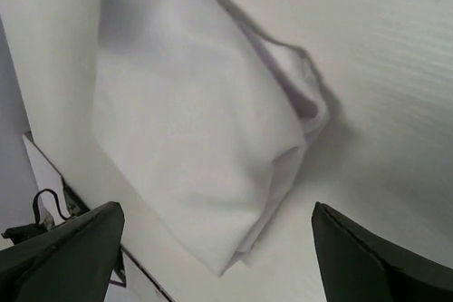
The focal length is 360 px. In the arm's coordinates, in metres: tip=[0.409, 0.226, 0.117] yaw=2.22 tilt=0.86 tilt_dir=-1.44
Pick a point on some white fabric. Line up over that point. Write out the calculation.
White fabric: pixel (172, 135)
Going straight down, the gripper lands at: (344, 141)
Offset right in the image ≈ -0.126 m
Offset up in the image ≈ -0.024 m
Image right, in the arm's axes = (cos(yaw), sin(yaw)) = (cos(2.22), sin(2.22)) = (-0.605, 0.797)
Image up, in the arm's axes = (-sin(yaw), cos(yaw)) = (-0.797, -0.605)
Move = offset right · image right + offset up · image up = -0.126 · (-0.605, 0.797) + (-0.024) · (-0.797, -0.605) = (0.095, -0.086) m
Target = tip + move = (0.409, 0.226) + (0.095, -0.086) = (0.504, 0.140) m
Length of the move = √(0.095² + (-0.086)²) = 0.128 m
Lined up already (within 0.02 m)? 0.128 ≥ 0.02, so no
